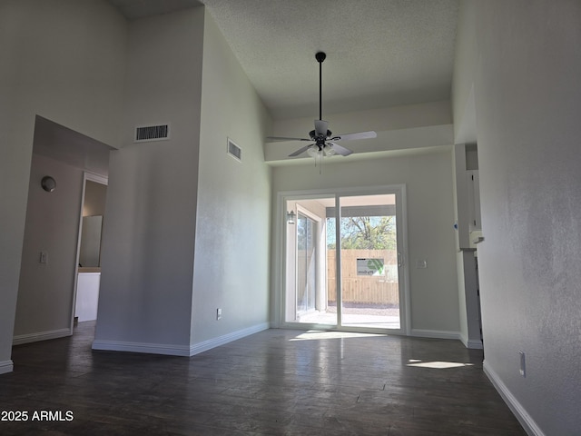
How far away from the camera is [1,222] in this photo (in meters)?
2.91

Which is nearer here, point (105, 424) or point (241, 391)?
point (105, 424)

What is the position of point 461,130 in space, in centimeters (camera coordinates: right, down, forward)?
(199, -102, 439)

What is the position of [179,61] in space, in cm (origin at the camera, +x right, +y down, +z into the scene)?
(-122, -172, 415)

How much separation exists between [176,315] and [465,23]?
13.1 ft

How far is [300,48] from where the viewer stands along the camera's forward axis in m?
4.58

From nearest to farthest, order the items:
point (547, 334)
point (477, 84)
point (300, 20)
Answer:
1. point (547, 334)
2. point (477, 84)
3. point (300, 20)

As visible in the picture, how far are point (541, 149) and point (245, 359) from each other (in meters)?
2.96

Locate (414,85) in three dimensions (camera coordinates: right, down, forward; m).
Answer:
(1.71, -1.82, 5.20)

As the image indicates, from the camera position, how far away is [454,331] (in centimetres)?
495

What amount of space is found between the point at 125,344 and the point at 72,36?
10.1 feet

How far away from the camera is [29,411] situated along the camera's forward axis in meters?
2.18

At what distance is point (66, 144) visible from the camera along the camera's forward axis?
4.05 m

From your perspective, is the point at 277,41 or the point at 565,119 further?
the point at 277,41

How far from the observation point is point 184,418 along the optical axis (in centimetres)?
212

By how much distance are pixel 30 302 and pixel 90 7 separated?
334 cm

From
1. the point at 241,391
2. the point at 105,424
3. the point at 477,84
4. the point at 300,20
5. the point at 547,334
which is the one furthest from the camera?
the point at 300,20

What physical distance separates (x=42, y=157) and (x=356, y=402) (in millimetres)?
4515

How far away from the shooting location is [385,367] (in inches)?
132

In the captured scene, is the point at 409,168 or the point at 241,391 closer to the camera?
the point at 241,391

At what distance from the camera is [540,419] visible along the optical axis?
1.80 m

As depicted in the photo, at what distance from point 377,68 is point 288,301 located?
3.57 m

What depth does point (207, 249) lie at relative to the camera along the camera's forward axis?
4.03 meters
